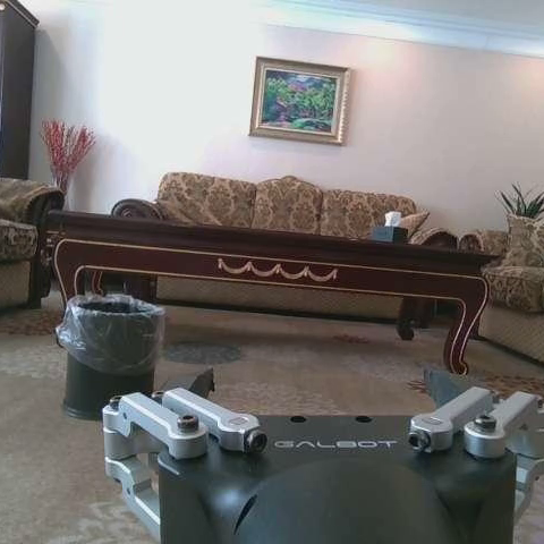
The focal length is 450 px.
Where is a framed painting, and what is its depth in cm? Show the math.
Position in the image: (299, 96)
Endpoints: (254, 96), (346, 106)
Size in pixels = √((346 − 254)² + (106 − 96)²) = 93 px
Real size ≈ 77.2 cm
Distance = focal length × real size / size in pixels = 450 × 77.2 / 93 = 373.5 cm
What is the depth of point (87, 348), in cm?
105.0
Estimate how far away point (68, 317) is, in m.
1.086
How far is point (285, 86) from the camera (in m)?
3.711
